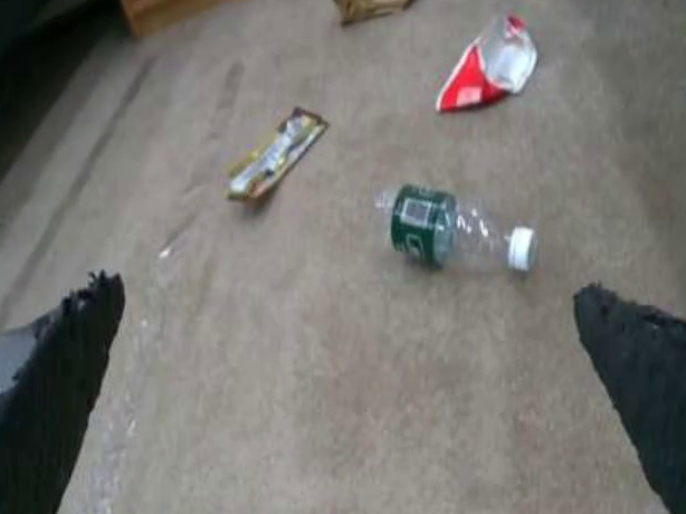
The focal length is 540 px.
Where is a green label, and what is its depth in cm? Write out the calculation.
Position in the image: (421, 221)
Opposite edges: (391, 218), (453, 231)
Size in the image = √((453 − 391)² + (231 − 218)²) = 63 px
Physical size ≈ 6.7 cm
Depth = focal length × physical size / size in the image = 540 × 6.7 / 63 = 57.4 cm
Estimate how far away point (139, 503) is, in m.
0.580
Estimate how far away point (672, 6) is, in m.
0.727
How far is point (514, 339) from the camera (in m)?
0.522
